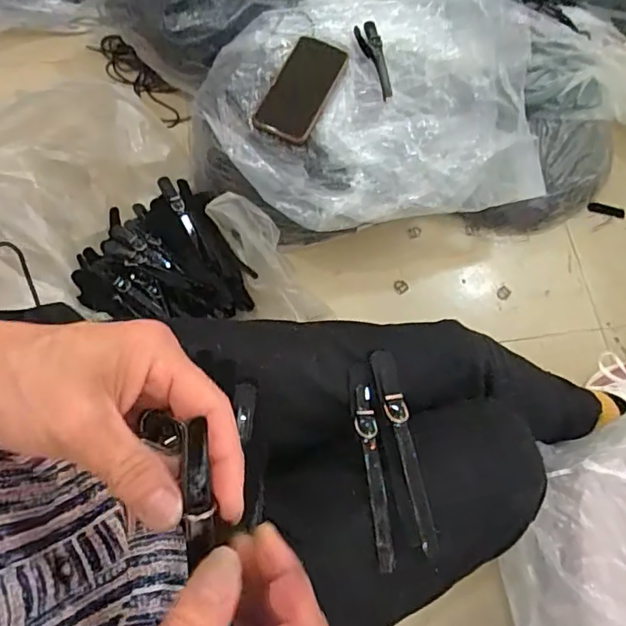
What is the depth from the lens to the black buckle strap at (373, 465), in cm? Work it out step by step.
Opposite edges: (358, 381), (390, 573)
Actual size across the view ~ 13.8 cm
Size in pixels = sqrt((390 - 358)**2 + (573 - 381)**2) = 195 px
Focal length ~ 530 px
Depth = focal length * actual size / size in pixels = 530 * 13.8 / 195 = 37.5 cm
